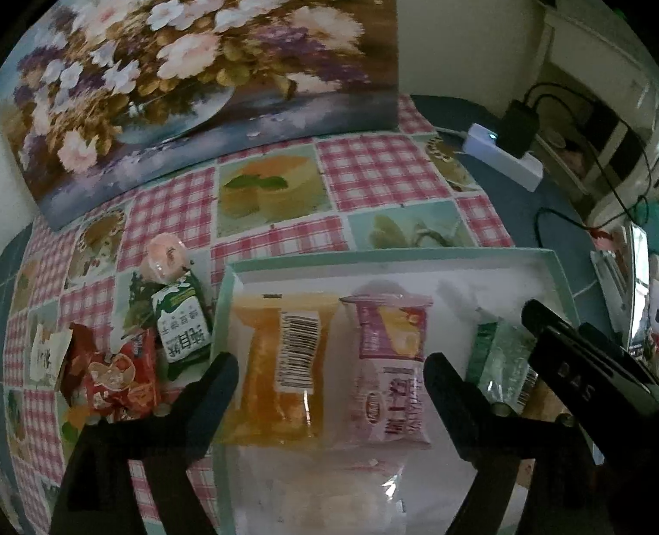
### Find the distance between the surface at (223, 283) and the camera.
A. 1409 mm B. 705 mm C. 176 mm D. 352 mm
C

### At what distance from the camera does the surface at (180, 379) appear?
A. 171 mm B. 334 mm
A

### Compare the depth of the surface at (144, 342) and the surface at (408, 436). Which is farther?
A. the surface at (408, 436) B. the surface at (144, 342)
B

